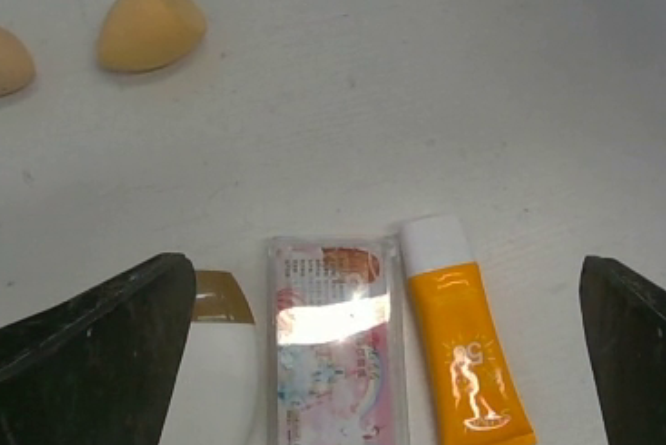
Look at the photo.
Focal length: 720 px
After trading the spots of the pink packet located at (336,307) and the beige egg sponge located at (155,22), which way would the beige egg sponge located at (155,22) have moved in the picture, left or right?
Right
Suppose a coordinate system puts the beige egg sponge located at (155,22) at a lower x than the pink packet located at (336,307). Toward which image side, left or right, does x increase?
Right
